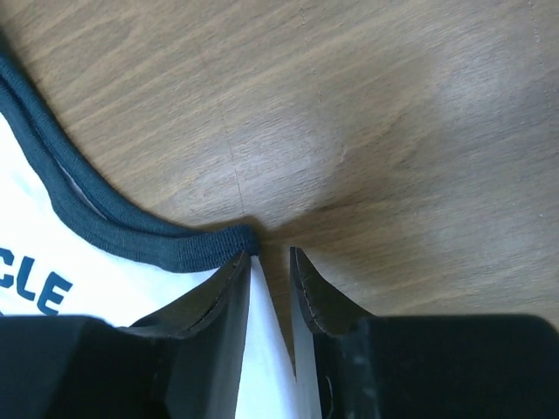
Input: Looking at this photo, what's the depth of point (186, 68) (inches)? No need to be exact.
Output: Roughly 6 in.
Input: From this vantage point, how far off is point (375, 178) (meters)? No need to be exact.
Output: 0.14 m.
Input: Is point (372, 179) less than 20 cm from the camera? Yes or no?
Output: yes
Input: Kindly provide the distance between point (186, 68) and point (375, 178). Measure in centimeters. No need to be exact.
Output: I get 10 cm.
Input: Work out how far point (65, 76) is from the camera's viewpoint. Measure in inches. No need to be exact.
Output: 7 in or so.
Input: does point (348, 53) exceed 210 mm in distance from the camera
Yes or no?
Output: no
